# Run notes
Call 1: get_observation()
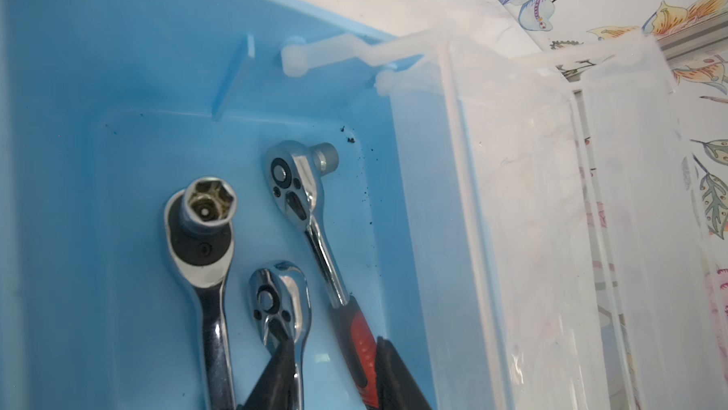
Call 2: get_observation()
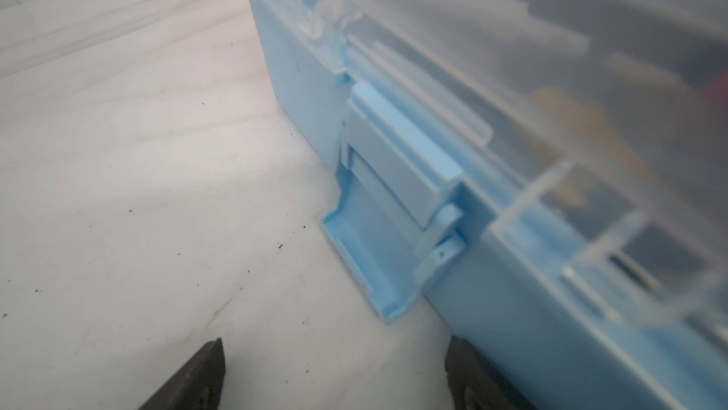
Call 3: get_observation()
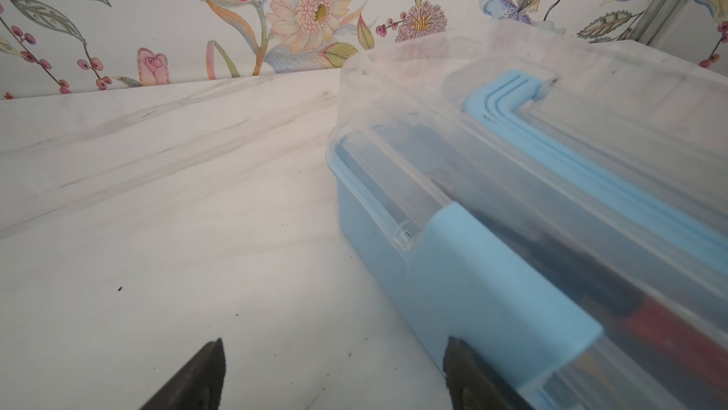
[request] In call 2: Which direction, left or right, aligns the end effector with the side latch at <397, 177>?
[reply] right
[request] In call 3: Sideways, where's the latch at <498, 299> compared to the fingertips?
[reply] right 1.8 in
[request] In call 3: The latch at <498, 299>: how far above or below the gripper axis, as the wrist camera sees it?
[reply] up 1.2 in
